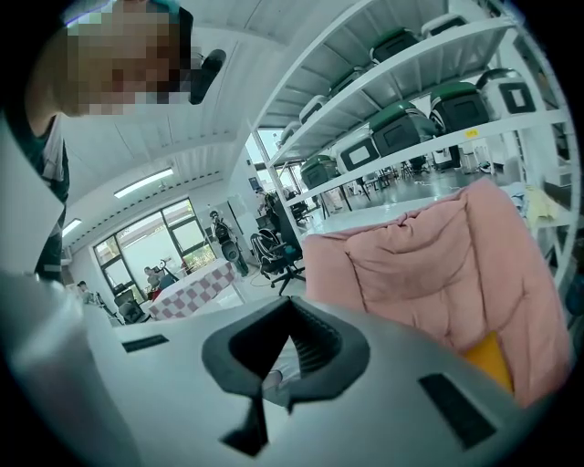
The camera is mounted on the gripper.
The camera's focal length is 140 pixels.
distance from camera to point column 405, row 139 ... 47.9 centimeters
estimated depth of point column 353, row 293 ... 33.8 centimeters
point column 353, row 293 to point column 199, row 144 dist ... 320.7 centimeters
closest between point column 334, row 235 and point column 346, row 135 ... point column 334, row 235
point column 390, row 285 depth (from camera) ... 29.9 centimeters
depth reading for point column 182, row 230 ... 369.8 centimeters
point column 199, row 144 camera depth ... 209.7 centimeters
